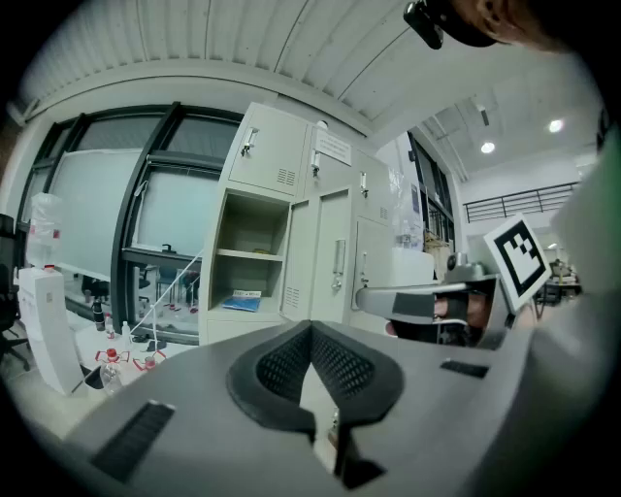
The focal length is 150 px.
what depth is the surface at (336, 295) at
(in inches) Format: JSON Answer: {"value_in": 14.8}
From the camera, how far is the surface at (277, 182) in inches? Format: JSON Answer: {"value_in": 20.9}
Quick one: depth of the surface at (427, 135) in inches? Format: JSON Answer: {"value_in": 110.3}
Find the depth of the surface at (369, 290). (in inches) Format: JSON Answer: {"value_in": 5.6}
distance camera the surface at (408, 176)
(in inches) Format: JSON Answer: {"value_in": 74.2}
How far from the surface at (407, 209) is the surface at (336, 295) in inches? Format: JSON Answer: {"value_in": 42.5}
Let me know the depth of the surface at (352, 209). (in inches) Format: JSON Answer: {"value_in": 14.9}
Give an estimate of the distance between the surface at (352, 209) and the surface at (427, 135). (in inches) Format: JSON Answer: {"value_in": 197.0}
